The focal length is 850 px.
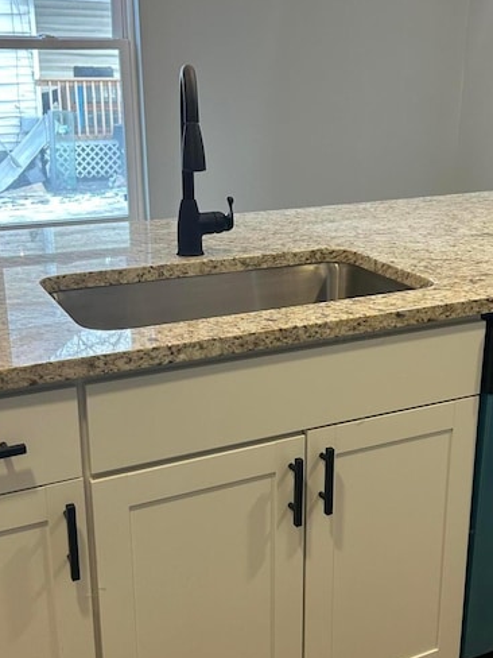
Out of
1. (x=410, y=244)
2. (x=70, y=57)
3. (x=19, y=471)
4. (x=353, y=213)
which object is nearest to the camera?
(x=19, y=471)

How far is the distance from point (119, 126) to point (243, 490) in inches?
113

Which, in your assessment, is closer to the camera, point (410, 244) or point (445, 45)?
point (410, 244)

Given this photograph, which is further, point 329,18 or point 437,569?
point 329,18

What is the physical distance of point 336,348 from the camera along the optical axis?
148 cm

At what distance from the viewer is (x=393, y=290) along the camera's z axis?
1.82 metres

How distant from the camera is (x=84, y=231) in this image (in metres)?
2.16

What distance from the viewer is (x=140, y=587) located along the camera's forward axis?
145 cm

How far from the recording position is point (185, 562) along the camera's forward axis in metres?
1.47

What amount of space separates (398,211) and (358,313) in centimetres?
102

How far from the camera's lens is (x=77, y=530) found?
137cm

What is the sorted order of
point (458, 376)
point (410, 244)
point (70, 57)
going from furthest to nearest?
point (70, 57) > point (410, 244) > point (458, 376)

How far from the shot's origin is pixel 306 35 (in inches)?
163

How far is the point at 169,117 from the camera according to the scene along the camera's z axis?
157 inches

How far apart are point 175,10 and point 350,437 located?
9.44 ft

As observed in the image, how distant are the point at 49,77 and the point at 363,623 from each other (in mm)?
3001

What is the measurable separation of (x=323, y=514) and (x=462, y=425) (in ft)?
1.11

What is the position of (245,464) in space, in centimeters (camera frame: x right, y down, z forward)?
(0, 23, 147)

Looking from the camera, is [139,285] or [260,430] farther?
[139,285]

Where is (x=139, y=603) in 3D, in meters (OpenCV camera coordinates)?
(-0.18, 0.47, 1.46)

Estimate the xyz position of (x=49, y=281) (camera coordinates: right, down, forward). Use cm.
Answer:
(-39, -10, 173)

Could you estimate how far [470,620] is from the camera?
1.82 m

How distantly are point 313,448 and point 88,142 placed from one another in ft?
9.33
